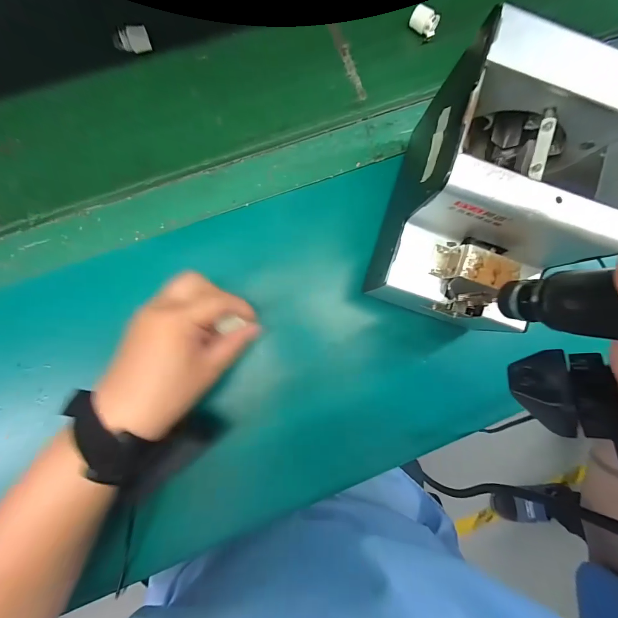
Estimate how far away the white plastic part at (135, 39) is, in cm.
33.6
